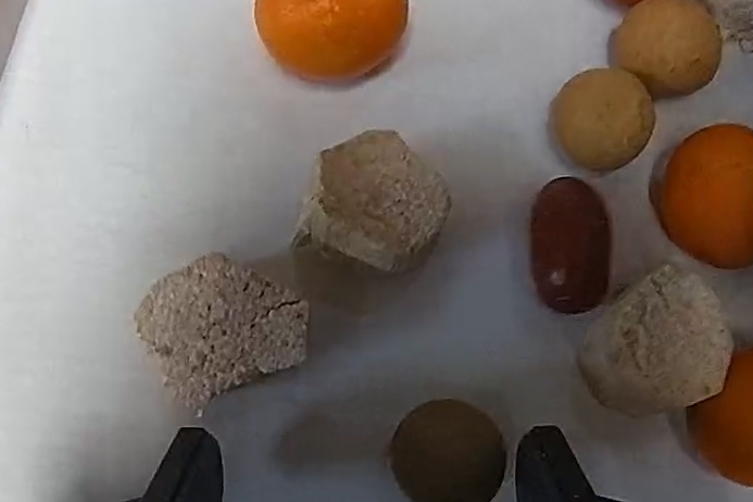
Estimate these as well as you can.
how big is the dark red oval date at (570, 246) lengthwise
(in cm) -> 2.8
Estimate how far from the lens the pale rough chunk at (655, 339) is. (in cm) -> 12.3
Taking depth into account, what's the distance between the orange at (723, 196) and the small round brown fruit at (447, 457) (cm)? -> 7.7
